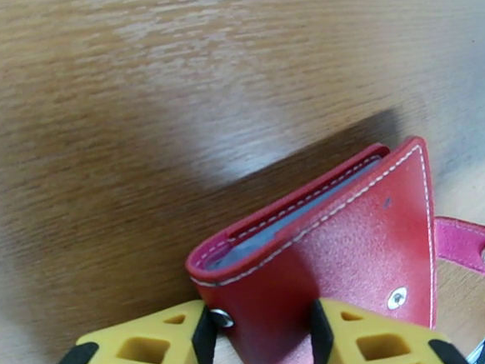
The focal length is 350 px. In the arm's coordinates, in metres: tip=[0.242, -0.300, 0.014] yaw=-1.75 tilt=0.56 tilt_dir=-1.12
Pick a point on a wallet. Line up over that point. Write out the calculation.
Wallet: at (357, 237)
Where the gripper would land: (277, 306)
Offset right in the image ≈ 0.020 m
Offset up in the image ≈ 0.021 m
Image right, in the arm's axes = (cos(yaw), sin(yaw)) = (cos(-1.75), sin(-1.75)) = (-0.178, -0.984)
Image up, in the arm's axes = (-sin(yaw), cos(yaw)) = (0.984, -0.178)
Move = offset right * image right + offset up * image up = 0.020 * (-0.178, -0.984) + 0.021 * (0.984, -0.178) = (0.017, -0.023) m
New position = tip + move = (0.242, -0.300) + (0.017, -0.023) = (0.259, -0.323) m
Length of the move = sqrt(0.017^2 + (-0.023)^2) = 0.029 m
Lined up before moving (within 0.02 m)? 0.029 >= 0.02, so no
